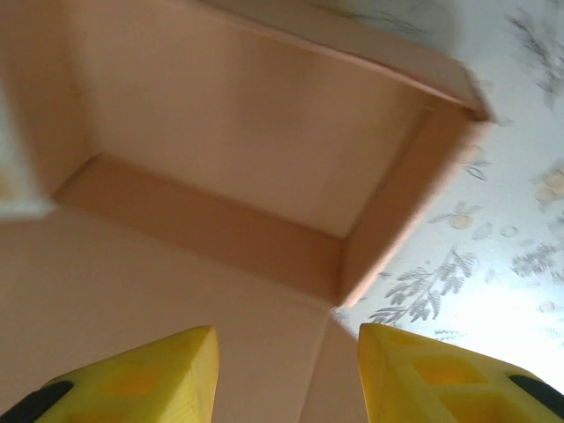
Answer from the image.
The camera is separated from point [37, 223] by 6 inches.
Measured from the camera, point [504, 84] is 5 inches away.
The photo places point [330, 314] at a depth of 6 inches.
The depth at point [54, 297] is 5 inches.
Between point [110, 387] and point [79, 110], the greater distance from the camera belongs to point [79, 110].
Point [114, 200] lies at roughly 7 inches from the camera.
